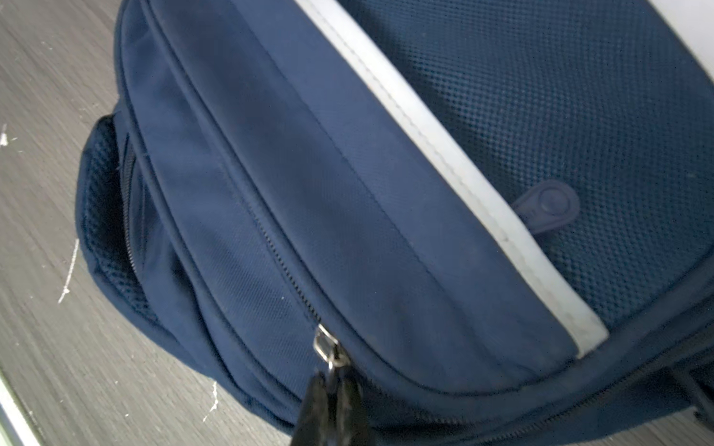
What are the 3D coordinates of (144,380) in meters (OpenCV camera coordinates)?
(-0.148, 0.102, 0.219)

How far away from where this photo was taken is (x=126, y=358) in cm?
22.2

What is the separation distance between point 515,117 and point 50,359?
1.076 feet

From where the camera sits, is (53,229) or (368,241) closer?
(368,241)

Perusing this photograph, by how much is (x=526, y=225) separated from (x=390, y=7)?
2.91 inches

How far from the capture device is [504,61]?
0.095 meters

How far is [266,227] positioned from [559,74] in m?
0.096

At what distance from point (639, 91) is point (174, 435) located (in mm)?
287

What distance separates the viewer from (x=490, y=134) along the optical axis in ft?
0.307

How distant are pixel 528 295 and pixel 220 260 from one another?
0.096m

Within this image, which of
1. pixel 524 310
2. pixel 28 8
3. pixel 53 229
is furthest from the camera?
pixel 28 8

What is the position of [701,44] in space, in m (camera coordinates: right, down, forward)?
(0.100, -0.049, 0.099)

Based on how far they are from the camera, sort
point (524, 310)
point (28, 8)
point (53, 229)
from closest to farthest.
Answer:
point (524, 310), point (53, 229), point (28, 8)

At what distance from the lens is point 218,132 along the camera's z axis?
0.103 meters

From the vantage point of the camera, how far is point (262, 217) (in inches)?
3.85

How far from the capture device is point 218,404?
0.212 metres

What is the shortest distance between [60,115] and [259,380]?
0.286 metres

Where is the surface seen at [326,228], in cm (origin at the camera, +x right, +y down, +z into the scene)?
(-0.9, 0.1, 9.3)

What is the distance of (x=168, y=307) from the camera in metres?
0.141

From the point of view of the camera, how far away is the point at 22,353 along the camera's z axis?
0.757ft

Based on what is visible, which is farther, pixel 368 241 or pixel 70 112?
pixel 70 112

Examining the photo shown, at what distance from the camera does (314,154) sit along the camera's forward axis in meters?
0.099
